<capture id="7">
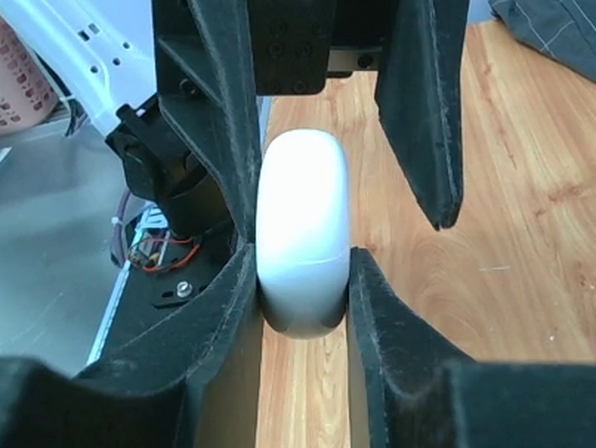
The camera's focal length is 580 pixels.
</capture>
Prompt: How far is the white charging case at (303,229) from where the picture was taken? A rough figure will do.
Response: 12 cm

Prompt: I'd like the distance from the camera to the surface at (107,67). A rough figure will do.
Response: 44 cm

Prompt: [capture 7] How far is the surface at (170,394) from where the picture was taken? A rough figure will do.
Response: 6 cm

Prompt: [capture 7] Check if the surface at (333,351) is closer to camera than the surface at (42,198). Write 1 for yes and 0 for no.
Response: 1

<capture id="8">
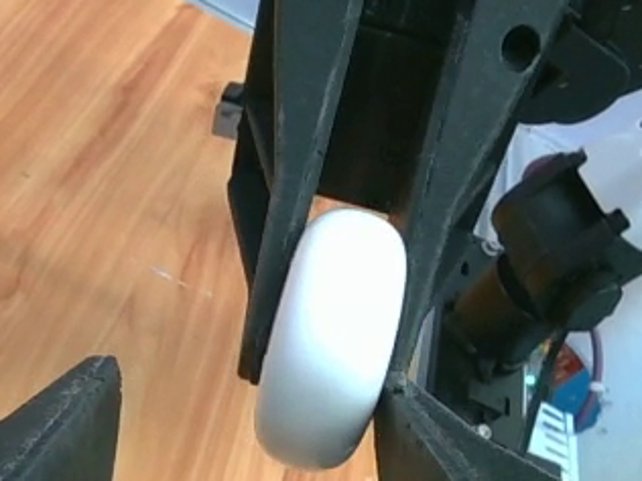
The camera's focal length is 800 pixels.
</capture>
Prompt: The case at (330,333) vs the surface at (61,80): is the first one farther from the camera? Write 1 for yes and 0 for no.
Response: 0

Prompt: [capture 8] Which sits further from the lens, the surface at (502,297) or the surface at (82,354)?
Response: the surface at (502,297)

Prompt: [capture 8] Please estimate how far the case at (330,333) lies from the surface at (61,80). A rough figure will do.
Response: 48 cm

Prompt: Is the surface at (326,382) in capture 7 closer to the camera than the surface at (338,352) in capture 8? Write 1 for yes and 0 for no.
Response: 0

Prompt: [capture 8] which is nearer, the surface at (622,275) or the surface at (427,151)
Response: the surface at (427,151)

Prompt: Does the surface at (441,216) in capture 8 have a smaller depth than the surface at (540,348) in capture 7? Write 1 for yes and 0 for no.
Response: 1

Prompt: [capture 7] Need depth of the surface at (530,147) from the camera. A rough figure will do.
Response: 51 cm

